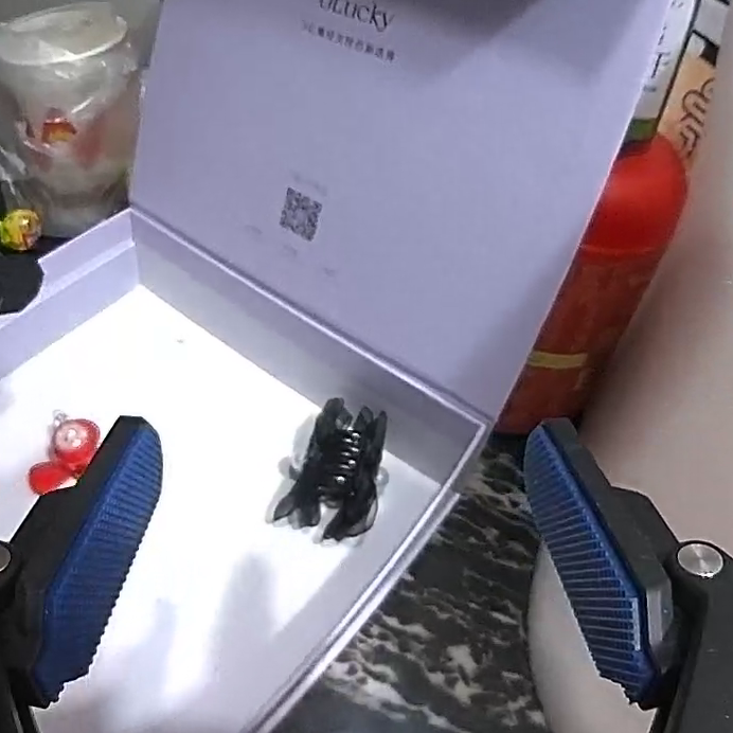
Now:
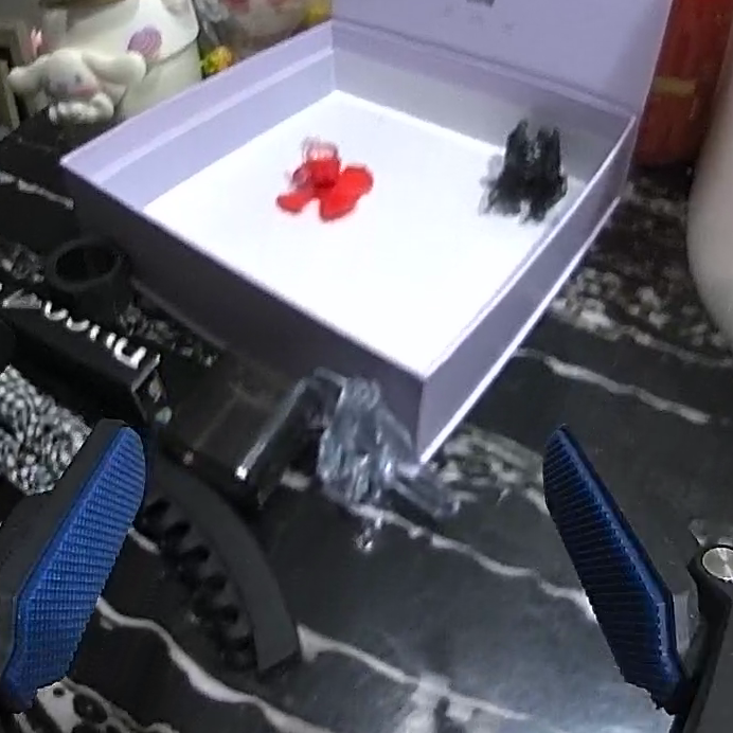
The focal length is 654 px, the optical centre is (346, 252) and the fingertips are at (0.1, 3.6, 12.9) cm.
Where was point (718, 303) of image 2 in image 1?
[550, 675]
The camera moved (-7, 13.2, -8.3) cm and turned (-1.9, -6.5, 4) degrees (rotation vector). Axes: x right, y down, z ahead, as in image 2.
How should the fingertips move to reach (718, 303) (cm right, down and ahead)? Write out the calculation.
Same point in image 1: (550, 675)
Lens distortion: too large to triangulate
Depth by eye ≈ 28.9 cm
Right of the camera ≈ 18.7 cm
Down from the camera ≈ 2.5 cm
Offset = (right, down, depth) - fingertips = (18.7, 2.5, 28.9) - (0.1, 3.6, 12.9) = (18.6, -1.1, 16.0) cm
Is that point where the fingertips would close? no
